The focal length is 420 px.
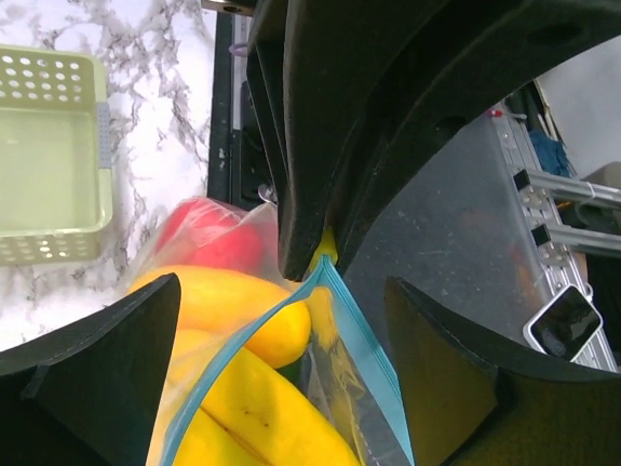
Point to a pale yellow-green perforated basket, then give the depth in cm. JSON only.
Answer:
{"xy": [27, 162], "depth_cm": 44.3}

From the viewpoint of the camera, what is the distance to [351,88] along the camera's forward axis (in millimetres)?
84

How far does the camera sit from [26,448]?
6.5 cm

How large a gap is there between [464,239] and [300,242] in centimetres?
57.0

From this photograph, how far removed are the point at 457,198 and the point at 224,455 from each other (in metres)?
0.590

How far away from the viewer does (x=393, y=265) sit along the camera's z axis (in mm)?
573

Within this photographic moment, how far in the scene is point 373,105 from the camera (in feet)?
0.323

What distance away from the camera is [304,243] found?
0.135 meters

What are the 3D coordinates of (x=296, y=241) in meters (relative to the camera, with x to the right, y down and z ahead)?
(-0.004, 0.003, 0.134)

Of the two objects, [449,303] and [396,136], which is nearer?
[396,136]

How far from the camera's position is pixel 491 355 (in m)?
0.080

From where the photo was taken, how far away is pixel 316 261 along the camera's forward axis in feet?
0.464

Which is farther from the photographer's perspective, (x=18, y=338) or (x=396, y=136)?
(x=18, y=338)

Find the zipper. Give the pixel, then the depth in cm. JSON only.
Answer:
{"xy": [372, 350], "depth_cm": 15.3}

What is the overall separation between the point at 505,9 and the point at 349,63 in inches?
1.02

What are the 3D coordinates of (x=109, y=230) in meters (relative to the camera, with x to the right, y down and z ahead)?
(-0.216, -0.002, 0.448)

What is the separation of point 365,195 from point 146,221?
40.3 centimetres

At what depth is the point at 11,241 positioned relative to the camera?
34.9cm

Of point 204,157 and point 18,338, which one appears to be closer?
point 18,338
